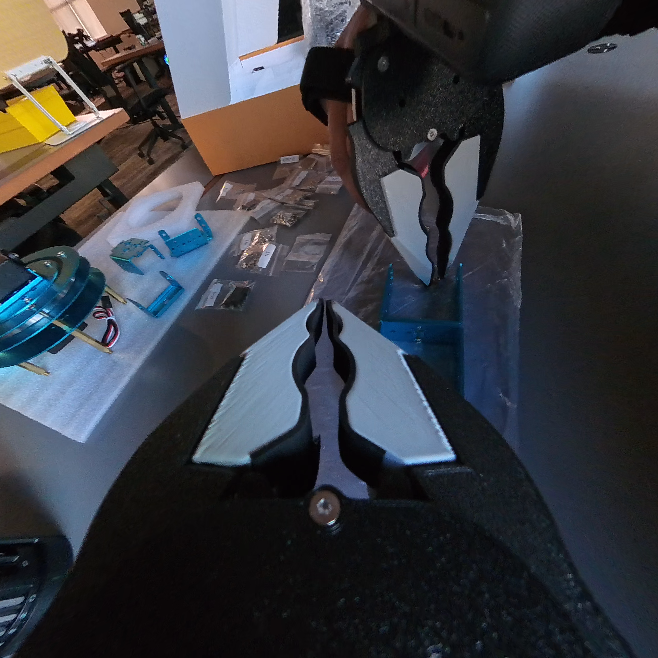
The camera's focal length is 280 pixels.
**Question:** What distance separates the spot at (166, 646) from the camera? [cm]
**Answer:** 3.7

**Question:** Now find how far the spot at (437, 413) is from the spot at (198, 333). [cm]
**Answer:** 25.5

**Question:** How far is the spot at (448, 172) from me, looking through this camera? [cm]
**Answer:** 17.6

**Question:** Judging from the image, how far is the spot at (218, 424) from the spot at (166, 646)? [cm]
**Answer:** 4.0

